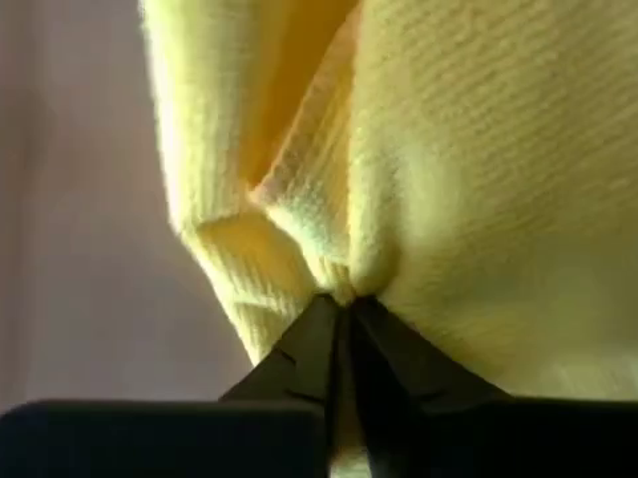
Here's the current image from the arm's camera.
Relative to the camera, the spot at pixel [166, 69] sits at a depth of 9.2 centimeters.
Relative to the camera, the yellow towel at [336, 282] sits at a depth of 10.1 centimeters.
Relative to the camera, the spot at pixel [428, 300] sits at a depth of 10.4 centimeters.
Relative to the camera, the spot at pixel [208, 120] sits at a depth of 9.3 centimeters.
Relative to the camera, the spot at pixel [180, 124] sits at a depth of 9.4 centimeters.
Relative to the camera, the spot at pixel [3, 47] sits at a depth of 9.4 centimeters.
